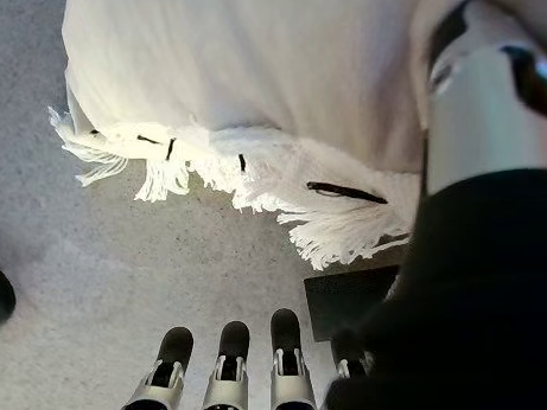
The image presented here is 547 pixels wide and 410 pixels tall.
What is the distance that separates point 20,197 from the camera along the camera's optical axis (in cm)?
29.6

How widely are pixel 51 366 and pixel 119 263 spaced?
0.375 feet

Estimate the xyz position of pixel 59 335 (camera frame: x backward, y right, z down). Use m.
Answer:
(-0.311, -0.195, 0.120)

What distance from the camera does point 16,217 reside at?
295 millimetres

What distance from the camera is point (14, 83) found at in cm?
29.4

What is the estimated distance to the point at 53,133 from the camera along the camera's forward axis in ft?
0.986

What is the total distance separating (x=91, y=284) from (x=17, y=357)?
0.294 feet

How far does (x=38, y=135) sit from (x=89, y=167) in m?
0.046

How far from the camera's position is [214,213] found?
1.062 feet

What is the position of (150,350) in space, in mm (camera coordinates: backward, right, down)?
(-330, -119, 140)

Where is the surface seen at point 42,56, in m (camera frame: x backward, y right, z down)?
(-0.299, -0.188, -0.120)

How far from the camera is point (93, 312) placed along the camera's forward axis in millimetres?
318

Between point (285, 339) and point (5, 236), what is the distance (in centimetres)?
27.9

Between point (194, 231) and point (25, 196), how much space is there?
0.142 metres

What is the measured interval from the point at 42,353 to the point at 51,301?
0.049 meters

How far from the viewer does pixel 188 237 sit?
0.324 m

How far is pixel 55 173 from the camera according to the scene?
30.3 cm

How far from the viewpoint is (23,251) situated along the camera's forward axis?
0.976ft
